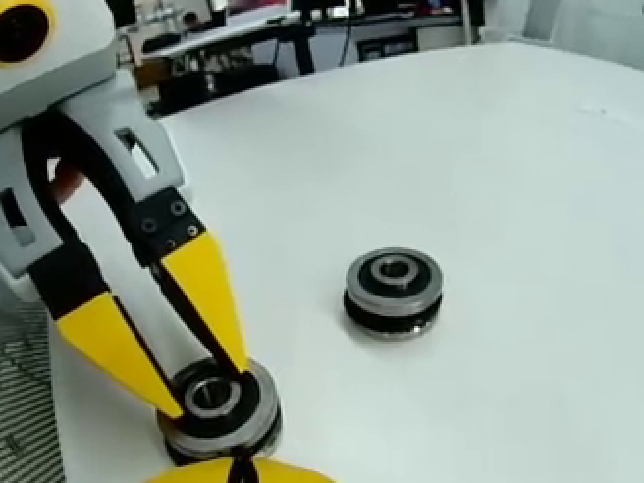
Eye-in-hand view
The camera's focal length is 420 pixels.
Q1. How far off is the surface at (x=423, y=346) from the surface at (x=91, y=315)? Answer in cm. Round it. Number only.
A1. 13

Q2. Can you tell if the surface at (x=91, y=315) is closer to the camera than the surface at (x=53, y=379)? True or false?
A2. True.

Q3. Work out whether the surface at (x=423, y=346) or the surface at (x=36, y=10) is the more distant one.
A3. surface at (x=423, y=346)

Q4. camera to the surface at (x=513, y=375) longer than camera to the surface at (x=464, y=472)? True or false?
A4. True.

Q5. So how far away from us is the surface at (x=513, y=12) in this picture? Answer in cm. Round it. Number only.
A5. 187

